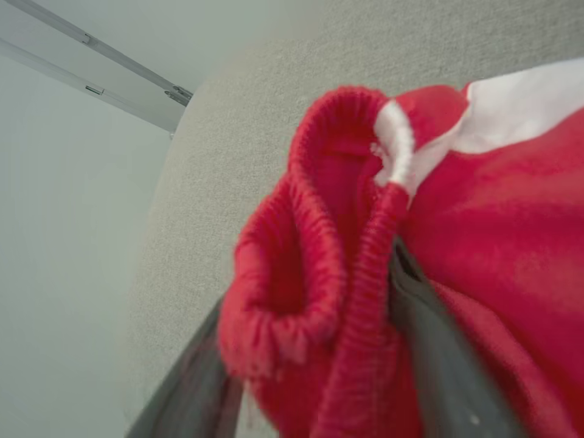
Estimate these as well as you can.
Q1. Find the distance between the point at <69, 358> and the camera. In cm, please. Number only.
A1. 74.6

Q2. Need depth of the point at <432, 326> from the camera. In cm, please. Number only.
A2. 7.2

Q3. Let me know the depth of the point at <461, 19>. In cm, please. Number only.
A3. 14.9

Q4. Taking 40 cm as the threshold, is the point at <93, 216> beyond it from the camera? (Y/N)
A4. Y

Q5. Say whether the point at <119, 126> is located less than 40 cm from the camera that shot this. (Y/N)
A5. N

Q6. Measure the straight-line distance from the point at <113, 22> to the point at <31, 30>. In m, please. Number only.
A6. 0.234

